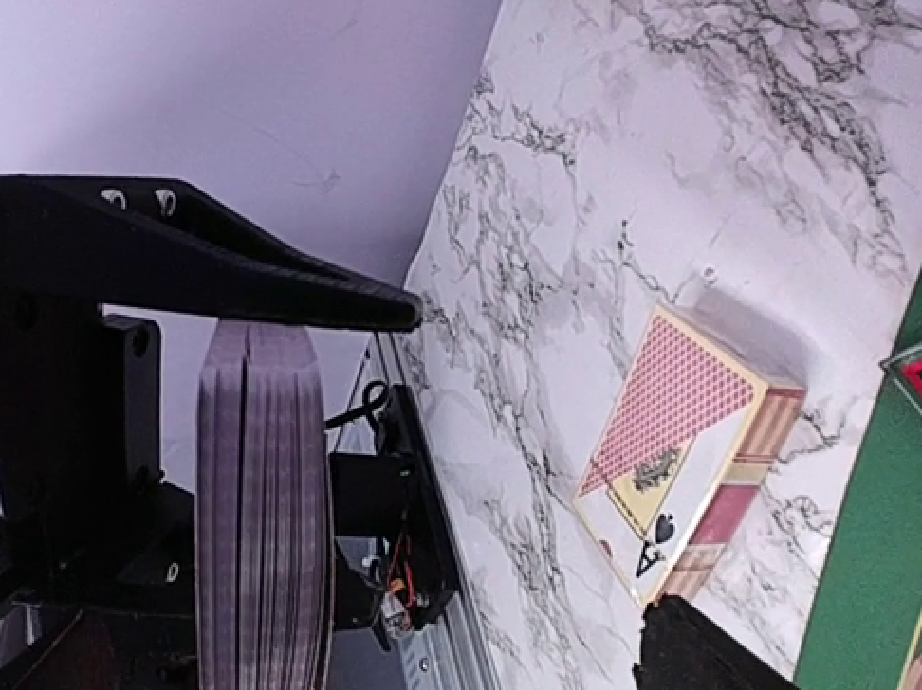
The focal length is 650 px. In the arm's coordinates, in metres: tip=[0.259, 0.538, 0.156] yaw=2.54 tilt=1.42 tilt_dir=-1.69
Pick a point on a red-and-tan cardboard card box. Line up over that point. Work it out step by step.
Red-and-tan cardboard card box: pixel (702, 419)
Where the gripper would land: (380, 649)
Gap right in the picture ≈ -0.031 m, ignoring height (the point only appears right of the landing spot because of the viewpoint)
Gap up in the picture ≈ 0.070 m
Picture right, in the arm's axes = (cos(yaw), sin(yaw)) = (cos(2.54), sin(2.54)) = (-0.824, 0.566)
Picture up, in the arm's axes = (-sin(yaw), cos(yaw)) = (-0.566, -0.824)
Move = gap right * picture right + gap up * picture up = -0.031 * (-0.824, 0.566) + 0.070 * (-0.566, -0.824) = (-0.014, -0.075) m
Target = tip + move = (0.259, 0.538) + (-0.014, -0.075) = (0.245, 0.463) m
Length of the move = sqrt((-0.014)^2 + (-0.075)^2) = 0.076 m
Lined up before moving (within 0.02 m)? 0.076 >= 0.02, so no
